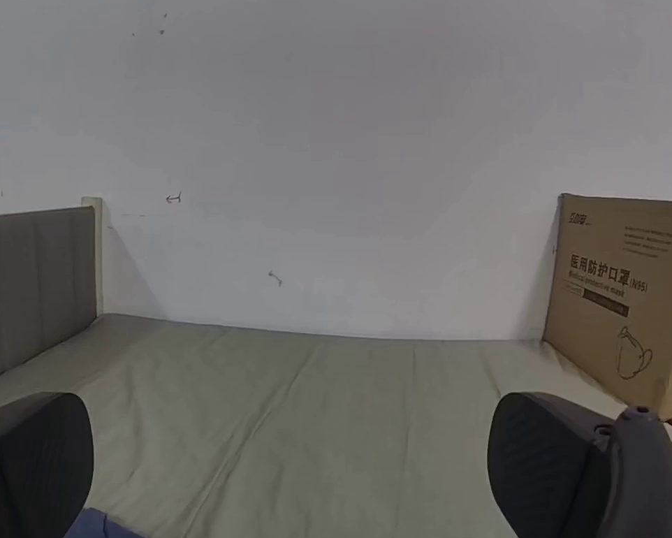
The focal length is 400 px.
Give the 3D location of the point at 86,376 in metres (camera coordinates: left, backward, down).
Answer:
(0.550, -0.763, 0.260)

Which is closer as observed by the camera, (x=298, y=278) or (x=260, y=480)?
(x=260, y=480)

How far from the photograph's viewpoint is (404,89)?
1.108m

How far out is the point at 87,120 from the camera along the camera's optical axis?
107.1 cm

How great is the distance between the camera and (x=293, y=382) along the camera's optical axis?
903 mm

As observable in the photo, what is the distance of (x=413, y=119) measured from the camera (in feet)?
3.701

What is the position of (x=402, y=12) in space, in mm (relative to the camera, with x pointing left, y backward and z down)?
(-230, -1057, -789)

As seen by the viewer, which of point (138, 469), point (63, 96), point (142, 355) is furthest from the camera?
point (63, 96)

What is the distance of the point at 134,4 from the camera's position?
1.000m

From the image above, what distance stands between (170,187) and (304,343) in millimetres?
625

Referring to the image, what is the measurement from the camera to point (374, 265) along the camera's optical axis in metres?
1.209

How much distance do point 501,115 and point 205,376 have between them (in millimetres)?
1136

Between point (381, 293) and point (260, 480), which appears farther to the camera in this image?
point (381, 293)

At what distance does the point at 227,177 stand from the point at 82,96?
598 mm

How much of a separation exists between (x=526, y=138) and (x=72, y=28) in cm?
160.2

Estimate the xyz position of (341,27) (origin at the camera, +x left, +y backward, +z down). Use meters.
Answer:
(-0.034, -1.060, -0.730)

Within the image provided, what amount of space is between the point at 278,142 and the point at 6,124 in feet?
3.428

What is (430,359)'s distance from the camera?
1083 millimetres

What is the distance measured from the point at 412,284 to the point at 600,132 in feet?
2.846

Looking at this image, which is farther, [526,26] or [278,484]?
[526,26]

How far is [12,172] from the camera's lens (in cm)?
108.1

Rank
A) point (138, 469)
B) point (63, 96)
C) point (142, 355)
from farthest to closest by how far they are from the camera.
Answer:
point (63, 96) > point (142, 355) > point (138, 469)

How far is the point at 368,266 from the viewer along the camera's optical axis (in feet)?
3.967
